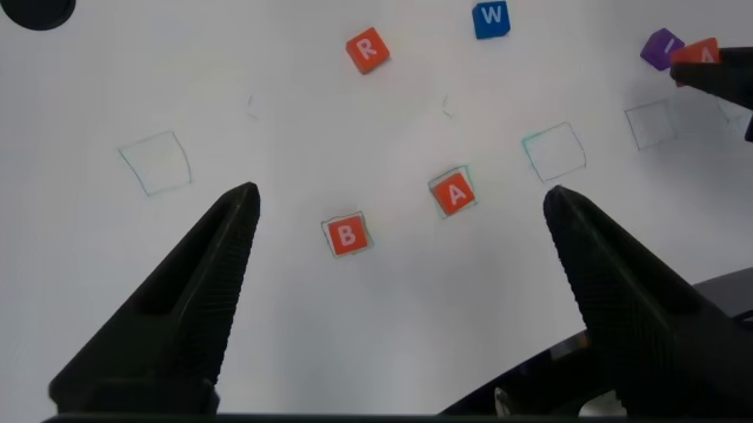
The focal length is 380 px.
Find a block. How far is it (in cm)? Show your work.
Pixel: (367, 48)
Endpoints: (357, 35), (377, 66)
Size in the image = sqrt((377 - 357)^2 + (66 - 35)^2) = 37 px
Actual size ≈ 3.2 cm
Depth = focal length * actual size / size in the image = 380 * 3.2 / 37 = 32.9 cm
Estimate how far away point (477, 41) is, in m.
0.375
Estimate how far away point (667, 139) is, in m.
0.404
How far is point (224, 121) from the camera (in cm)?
34.3
